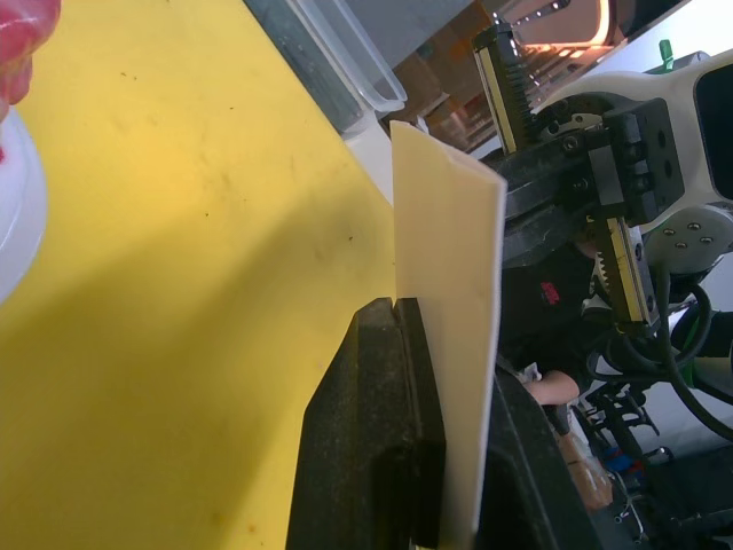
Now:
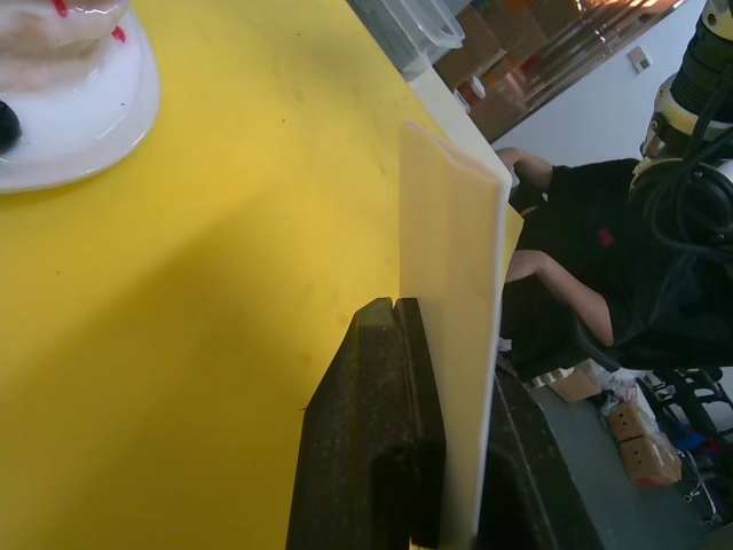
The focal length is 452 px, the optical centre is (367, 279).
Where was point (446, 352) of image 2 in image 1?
on the gripper
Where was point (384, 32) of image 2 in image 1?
[326, 93]
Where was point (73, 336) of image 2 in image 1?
out of view
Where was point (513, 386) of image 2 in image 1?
on the gripper
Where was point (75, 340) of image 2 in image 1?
out of view
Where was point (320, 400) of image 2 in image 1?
on the gripper
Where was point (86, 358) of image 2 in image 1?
out of view
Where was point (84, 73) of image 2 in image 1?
out of view
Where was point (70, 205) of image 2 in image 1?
out of view
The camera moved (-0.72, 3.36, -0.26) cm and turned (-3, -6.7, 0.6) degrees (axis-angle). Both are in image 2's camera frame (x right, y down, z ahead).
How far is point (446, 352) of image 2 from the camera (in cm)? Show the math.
In image 1: it moves with the camera, so can't triangulate
Estimated depth ≈ 6.1 cm
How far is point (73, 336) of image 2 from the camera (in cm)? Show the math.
In image 1: out of view, so can't triangulate
Estimated depth ≈ 9.6 cm
